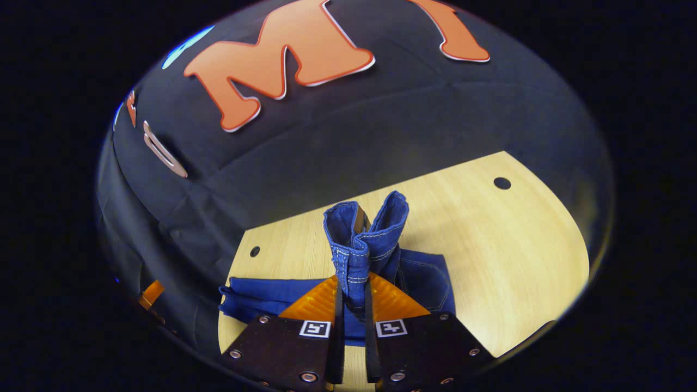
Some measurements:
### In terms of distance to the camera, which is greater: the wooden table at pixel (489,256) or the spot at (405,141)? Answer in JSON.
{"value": "spot at (405,141)"}

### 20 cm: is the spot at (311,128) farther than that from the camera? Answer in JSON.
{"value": true}

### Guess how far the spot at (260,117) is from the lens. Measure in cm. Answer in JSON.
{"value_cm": 29.9}

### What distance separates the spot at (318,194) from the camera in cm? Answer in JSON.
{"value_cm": 53.8}

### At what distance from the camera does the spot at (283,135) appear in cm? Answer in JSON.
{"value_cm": 35.0}

